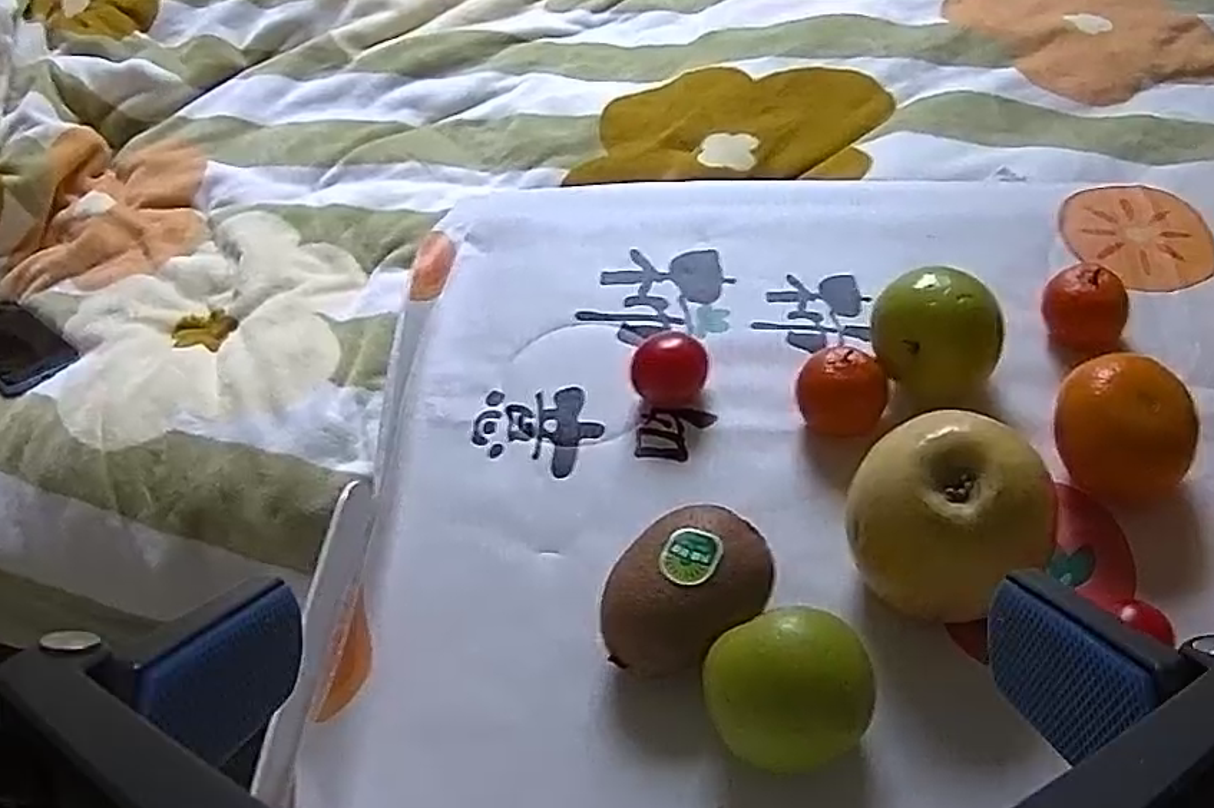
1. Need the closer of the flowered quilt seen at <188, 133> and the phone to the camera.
The nearer one is the phone.
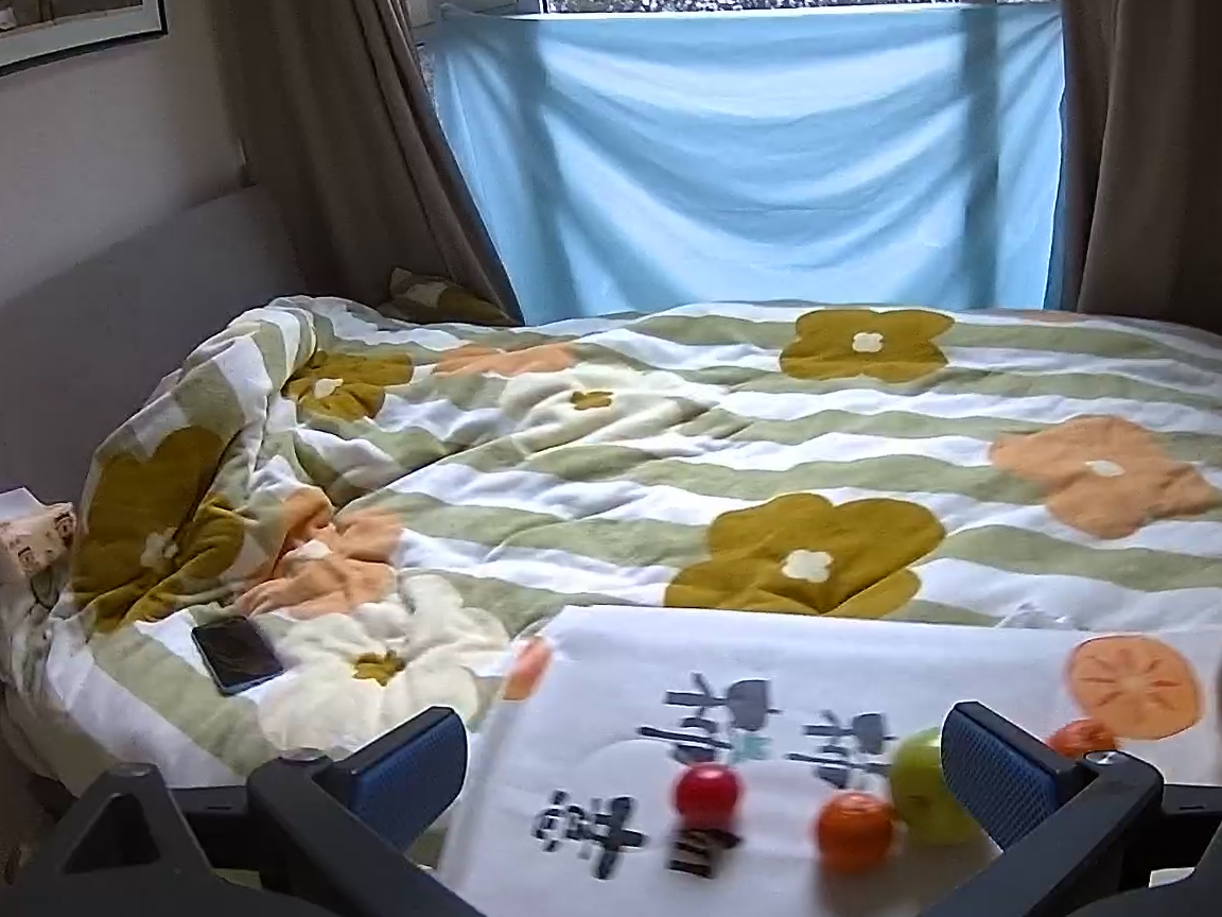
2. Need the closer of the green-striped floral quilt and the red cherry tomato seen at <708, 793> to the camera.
The nearer one is the red cherry tomato.
